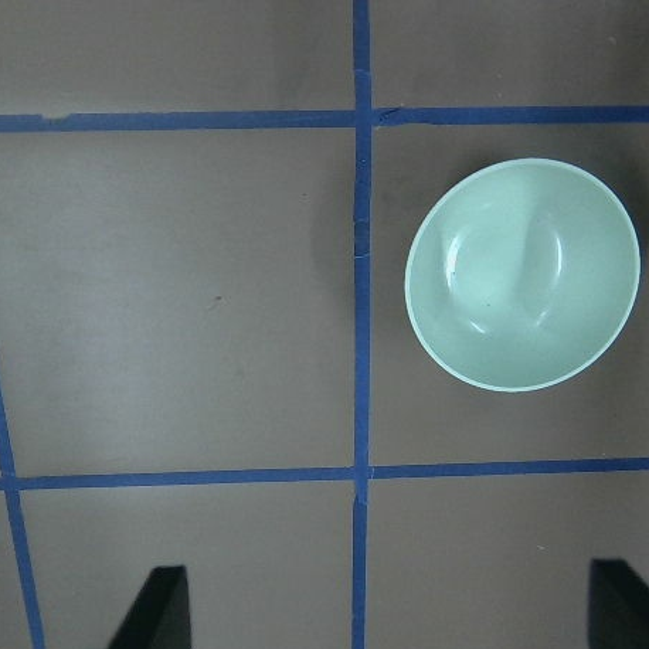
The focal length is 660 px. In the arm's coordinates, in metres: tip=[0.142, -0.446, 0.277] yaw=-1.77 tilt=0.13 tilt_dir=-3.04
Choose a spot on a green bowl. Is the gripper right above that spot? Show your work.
Green bowl: at (525, 274)
Spot straight below the gripper: (337, 327)
Error right in the image ≈ 0.122 m
Error up in the image ≈ 0.034 m
Image right, in the arm's axes = (cos(yaw), sin(yaw)) = (cos(-1.77), sin(-1.77)) = (-0.198, -0.980)
Image up, in the arm's axes = (-sin(yaw), cos(yaw)) = (0.980, -0.198)
Move = error right · image right + error up · image up = 0.122 · (-0.198, -0.980) + 0.034 · (0.980, -0.198) = (0.009, -0.126) m
Target = tip + move = (0.142, -0.446) + (0.009, -0.126) = (0.151, -0.572) m
Distance to move = √(0.009² + (-0.126)²) = 0.126 m
Lined up (within 0.02 m)? 0.126 ≥ 0.02, so no
